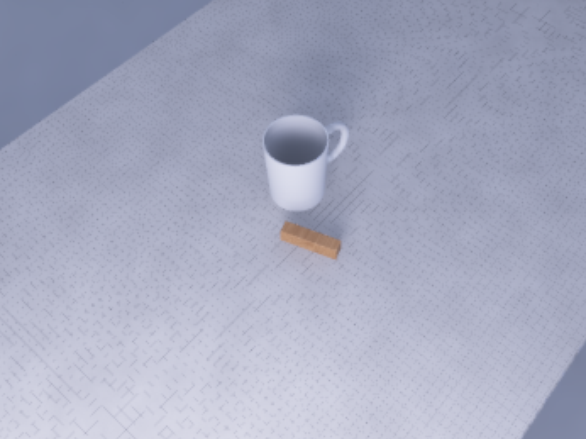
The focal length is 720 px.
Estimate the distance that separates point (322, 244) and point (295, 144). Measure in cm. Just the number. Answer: 13.4
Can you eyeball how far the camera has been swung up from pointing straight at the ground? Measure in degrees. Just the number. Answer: 33
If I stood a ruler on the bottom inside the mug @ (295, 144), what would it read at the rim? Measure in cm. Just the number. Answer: 9.4
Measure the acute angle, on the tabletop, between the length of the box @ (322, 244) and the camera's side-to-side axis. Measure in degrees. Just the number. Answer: 24
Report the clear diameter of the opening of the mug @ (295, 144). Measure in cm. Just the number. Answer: 7.3
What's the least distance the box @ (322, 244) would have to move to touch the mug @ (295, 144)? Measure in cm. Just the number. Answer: 2.7
